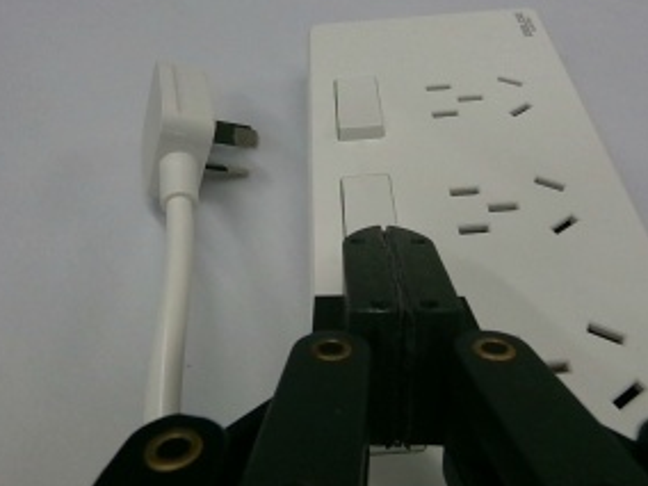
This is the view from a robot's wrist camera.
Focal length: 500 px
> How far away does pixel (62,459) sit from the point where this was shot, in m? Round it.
0.13 meters
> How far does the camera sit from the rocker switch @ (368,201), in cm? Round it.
13 centimeters
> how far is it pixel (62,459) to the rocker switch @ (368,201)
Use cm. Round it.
10 centimeters
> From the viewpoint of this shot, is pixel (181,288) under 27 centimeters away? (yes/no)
yes
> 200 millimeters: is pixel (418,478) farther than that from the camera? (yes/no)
no
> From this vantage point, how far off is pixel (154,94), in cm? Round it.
16 centimeters
